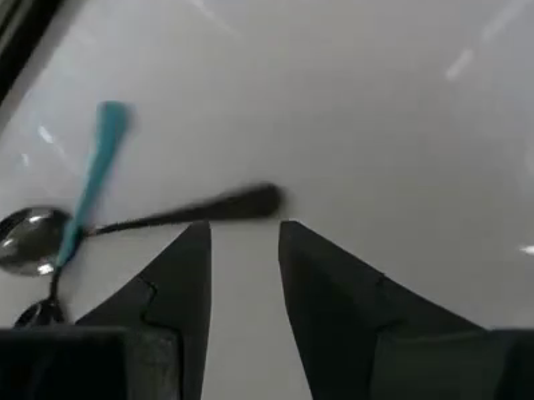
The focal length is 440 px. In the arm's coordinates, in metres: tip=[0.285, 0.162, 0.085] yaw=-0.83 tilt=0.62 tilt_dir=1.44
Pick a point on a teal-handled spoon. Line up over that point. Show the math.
Teal-handled spoon: pixel (44, 313)
Where the gripper would land: (317, 227)
Offset right in the image ~ -0.156 m
Offset up in the image ~ -0.050 m
Image right, in the arm's axes = (cos(yaw), sin(yaw)) = (cos(-0.83), sin(-0.83)) = (0.675, -0.738)
Image up, in the arm's axes = (-sin(yaw), cos(yaw)) = (0.738, 0.675)
Move = offset right * image right + offset up * image up = -0.156 * (0.675, -0.738) + (-0.050) * (0.738, 0.675) = (-0.142, 0.081) m
New position = tip + move = (0.285, 0.162) + (-0.142, 0.081) = (0.143, 0.243) m
Length of the move = sqrt((-0.142)**2 + 0.081**2) = 0.163 m
Lined up already (within 0.02 m)? 0.163 >= 0.02, so no
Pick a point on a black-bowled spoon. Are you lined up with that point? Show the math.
Black-bowled spoon: pixel (23, 241)
Where the gripper would land: (317, 227)
Offset right in the image ~ -0.169 m
Offset up in the image ~ -0.010 m
Image right, in the arm's axes = (cos(yaw), sin(yaw)) = (cos(-0.83), sin(-0.83)) = (0.675, -0.738)
Image up, in the arm's axes = (-sin(yaw), cos(yaw)) = (0.738, 0.675)
Move = offset right * image right + offset up * image up = -0.169 * (0.675, -0.738) + (-0.010) * (0.738, 0.675) = (-0.121, 0.118) m
New position = tip + move = (0.285, 0.162) + (-0.121, 0.118) = (0.164, 0.280) m
Length of the move = sqrt((-0.121)**2 + 0.118**2) = 0.169 m
Lined up (within 0.02 m)? 0.169 >= 0.02, so no
